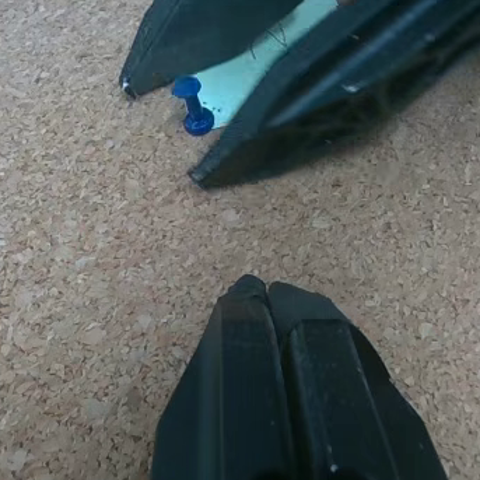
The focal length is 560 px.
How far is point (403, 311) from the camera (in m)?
0.106
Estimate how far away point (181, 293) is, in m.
0.108
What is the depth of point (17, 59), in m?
0.145
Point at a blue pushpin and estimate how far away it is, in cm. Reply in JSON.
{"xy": [199, 119], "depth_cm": 13.0}
